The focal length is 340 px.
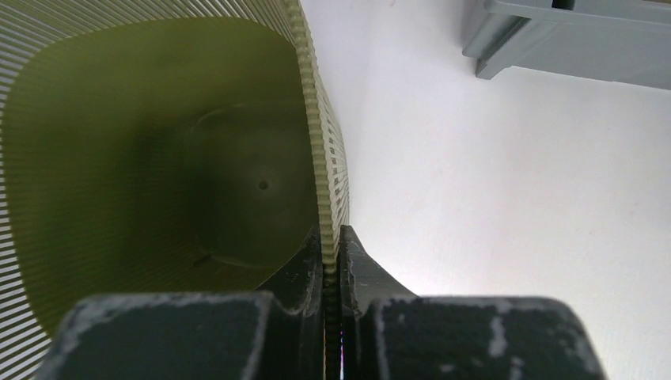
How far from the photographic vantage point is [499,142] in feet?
1.227

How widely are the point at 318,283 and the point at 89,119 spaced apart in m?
0.223

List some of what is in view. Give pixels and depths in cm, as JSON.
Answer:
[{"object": "green ribbed basket", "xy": [158, 157], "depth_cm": 27.2}, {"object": "bare white table", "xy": [514, 198], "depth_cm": 37.7}]

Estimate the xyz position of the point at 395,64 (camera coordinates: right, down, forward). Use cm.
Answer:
(6.5, -14.2, 38.0)

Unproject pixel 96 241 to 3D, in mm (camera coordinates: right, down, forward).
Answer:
(-163, 34, 228)

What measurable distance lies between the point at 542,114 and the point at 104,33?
1.301 feet

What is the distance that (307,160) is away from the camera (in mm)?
285

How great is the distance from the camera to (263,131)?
287mm

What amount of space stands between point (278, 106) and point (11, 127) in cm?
16.6

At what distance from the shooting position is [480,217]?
0.383 meters

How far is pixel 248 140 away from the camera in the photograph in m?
0.289

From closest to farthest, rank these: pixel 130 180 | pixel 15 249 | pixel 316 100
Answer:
pixel 316 100 → pixel 15 249 → pixel 130 180

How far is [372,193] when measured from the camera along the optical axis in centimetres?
39.6

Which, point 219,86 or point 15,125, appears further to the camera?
point 219,86

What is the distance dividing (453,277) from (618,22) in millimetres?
277

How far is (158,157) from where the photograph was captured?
0.272 m

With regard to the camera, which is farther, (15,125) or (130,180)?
(130,180)

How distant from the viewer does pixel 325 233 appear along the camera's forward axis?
10.5cm
